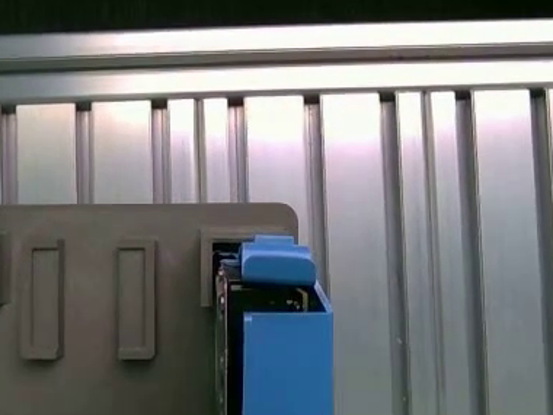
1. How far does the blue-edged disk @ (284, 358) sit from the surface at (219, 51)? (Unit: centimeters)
21
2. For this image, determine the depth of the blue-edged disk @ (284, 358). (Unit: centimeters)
12
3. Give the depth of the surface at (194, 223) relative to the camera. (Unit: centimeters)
29
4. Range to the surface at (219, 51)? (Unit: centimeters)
30
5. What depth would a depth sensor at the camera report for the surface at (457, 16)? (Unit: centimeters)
115
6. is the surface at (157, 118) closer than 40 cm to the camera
Yes
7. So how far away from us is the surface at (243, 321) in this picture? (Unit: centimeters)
13
